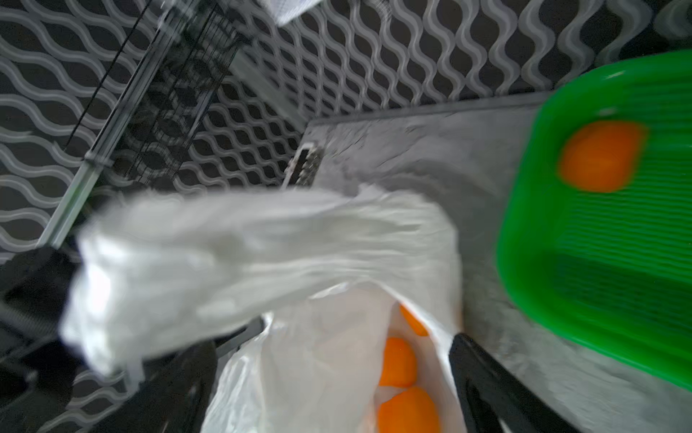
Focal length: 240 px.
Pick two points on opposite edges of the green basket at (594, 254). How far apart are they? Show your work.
Physical span ≈ 26.6 cm
Edges: (594, 70), (594, 349)
Span in pixels = 349 − 70 = 279 px
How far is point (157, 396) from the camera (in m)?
0.066
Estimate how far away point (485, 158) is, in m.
0.395
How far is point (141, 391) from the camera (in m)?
0.068
